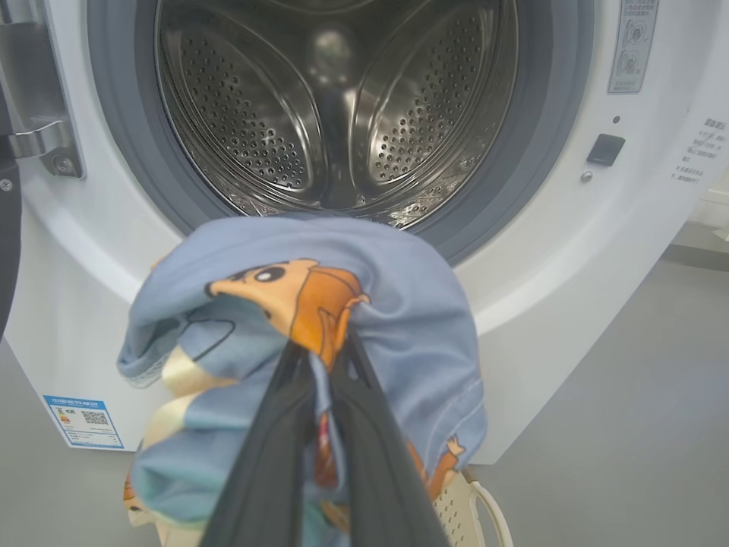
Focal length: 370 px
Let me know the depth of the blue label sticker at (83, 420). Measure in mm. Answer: 387 millimetres
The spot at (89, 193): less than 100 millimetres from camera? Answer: no
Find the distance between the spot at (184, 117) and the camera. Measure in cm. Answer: 27.3 centimetres
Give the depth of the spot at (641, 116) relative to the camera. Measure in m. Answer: 0.264 metres
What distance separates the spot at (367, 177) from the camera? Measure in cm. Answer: 34.3 centimetres
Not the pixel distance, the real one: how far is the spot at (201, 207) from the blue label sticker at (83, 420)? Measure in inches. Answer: 12.1 inches
